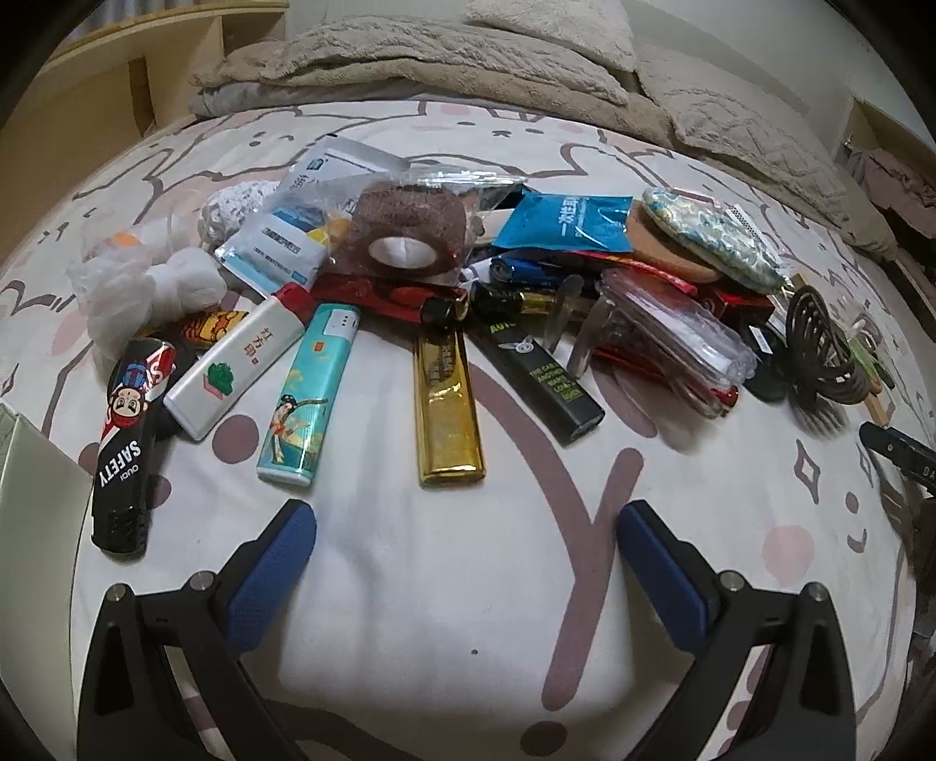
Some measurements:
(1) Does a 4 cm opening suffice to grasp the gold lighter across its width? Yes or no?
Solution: yes
